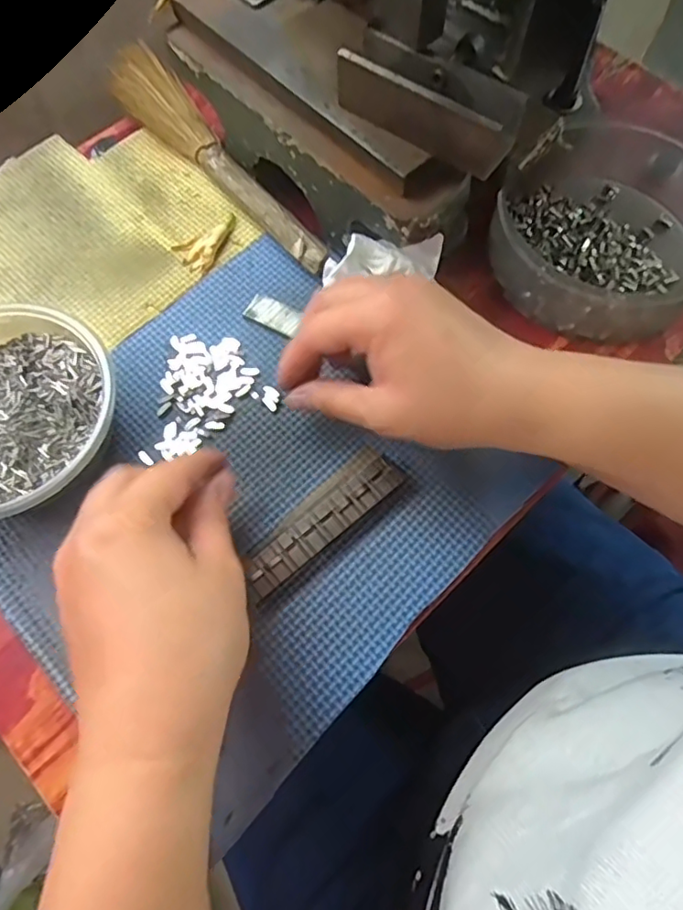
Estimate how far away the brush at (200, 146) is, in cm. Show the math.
Opposite edges: (116, 58), (322, 263)
Physical size parallel to the image plane: about 19.2 cm
Size in pixels = sqrt((322 - 116)^2 + (263 - 58)^2) = 291 px
Focal length: about 570 px
Depth = focal length * physical size / size in pixels = 570 * 19.2 / 291 = 37.6 cm
